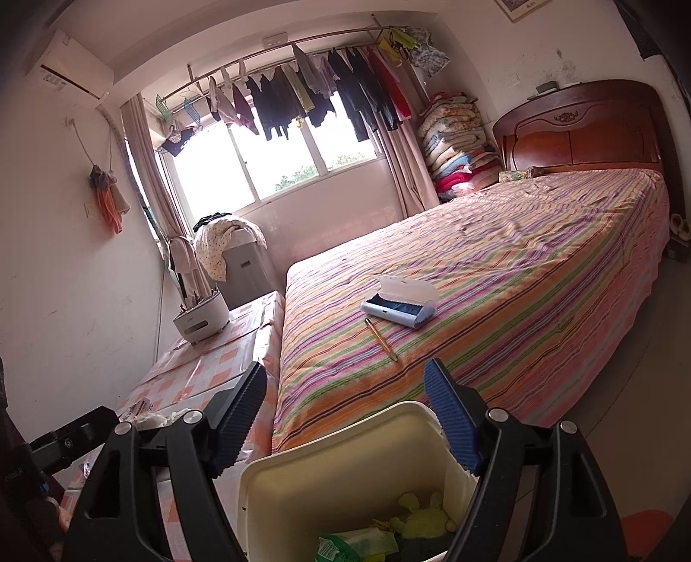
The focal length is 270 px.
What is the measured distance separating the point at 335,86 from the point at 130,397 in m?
2.688

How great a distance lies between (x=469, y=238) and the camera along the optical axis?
2.276 ft

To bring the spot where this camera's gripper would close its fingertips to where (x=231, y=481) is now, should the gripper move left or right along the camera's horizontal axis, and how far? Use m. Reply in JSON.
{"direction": "left", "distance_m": 0.132}

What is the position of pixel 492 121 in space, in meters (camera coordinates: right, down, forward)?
(1.403, -1.652, 1.850)

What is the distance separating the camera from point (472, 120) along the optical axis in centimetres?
198.3

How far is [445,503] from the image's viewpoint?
9.72 inches

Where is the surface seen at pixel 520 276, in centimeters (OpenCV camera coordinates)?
(30.6, -3.2, 39.3)

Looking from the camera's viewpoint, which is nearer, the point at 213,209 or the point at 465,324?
the point at 465,324

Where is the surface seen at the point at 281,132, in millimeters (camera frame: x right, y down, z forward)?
(-606, -1541, 2137)

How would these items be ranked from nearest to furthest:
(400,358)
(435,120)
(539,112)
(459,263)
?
(400,358)
(459,263)
(539,112)
(435,120)

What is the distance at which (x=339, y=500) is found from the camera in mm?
258

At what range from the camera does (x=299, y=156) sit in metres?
2.611

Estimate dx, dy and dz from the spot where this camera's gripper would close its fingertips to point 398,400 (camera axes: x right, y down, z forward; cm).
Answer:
(6.7, 9.8, 18.7)

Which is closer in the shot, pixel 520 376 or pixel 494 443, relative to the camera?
pixel 494 443

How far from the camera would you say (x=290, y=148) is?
2.559m

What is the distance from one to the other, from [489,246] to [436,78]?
2.828 meters

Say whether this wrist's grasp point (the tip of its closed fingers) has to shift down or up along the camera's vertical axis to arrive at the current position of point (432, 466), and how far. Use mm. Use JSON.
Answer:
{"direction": "down", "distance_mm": 164}

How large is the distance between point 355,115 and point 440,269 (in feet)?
7.679

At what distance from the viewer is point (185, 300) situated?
1.634m

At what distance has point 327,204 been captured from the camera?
2.750m

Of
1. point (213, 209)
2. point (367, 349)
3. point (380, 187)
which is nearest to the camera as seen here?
point (367, 349)

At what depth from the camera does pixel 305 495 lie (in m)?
0.246

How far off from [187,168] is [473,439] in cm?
322.9

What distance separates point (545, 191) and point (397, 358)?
120.9 cm

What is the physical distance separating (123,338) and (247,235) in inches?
56.09

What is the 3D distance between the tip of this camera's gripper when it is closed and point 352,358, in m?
0.268
